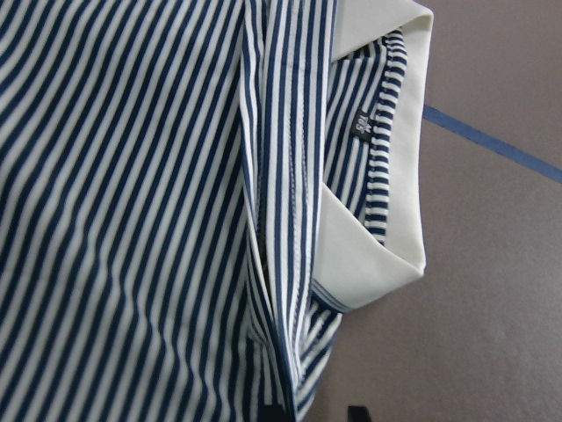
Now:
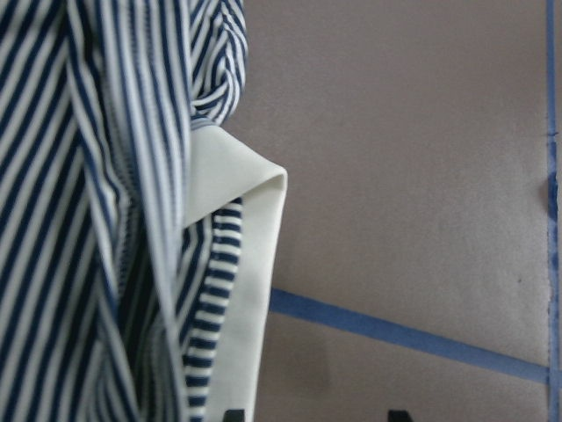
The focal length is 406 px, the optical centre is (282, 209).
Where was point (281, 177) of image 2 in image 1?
[428, 18]
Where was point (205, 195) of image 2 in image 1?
[378, 24]
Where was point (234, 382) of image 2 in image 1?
[403, 146]
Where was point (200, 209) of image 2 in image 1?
[375, 32]
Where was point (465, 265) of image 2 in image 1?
out of view
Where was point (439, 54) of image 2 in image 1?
out of view
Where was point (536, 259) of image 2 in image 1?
out of view
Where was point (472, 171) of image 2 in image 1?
out of view
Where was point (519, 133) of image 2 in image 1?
out of view
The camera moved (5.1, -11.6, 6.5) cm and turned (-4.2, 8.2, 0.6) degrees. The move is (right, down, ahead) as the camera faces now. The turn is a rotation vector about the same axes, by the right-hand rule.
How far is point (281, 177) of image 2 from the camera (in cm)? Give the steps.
Match in image 1: (428, 18)
Lens distortion: small
Without the rotation = (428, 18) rotated by (4.2, -8.2, -0.6) degrees = (367, -12)
Disparity in y = -12 - 177 = -189 px
Pixels from centre = -12 - 209 = -221 px
Depth = (focal length × move down - pixels from centre × move ahead) / disparity = (406 × (-11.6) - (-221) × 6.5) / (-189) = (-4709.6 - (-1436.5)) / (-189) = -3273.1 / (-189) = 17.3 cm
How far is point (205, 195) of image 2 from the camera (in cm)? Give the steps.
Match in image 1: (378, 24)
Lens distortion: small
Without the rotation = (378, 24) rotated by (4.2, -8.2, -0.6) degrees = (319, -9)
Disparity in y = -9 - 195 = -204 px
Pixels from centre = -9 - 209 = -218 px
Depth = (focal length × move down - pixels from centre × move ahead) / disparity = (406 × (-11.6) - (-218) × 6.5) / (-204) = (-4709.6 - (-1417)) / (-204) = -3292.6 / (-204) = 16.1 cm
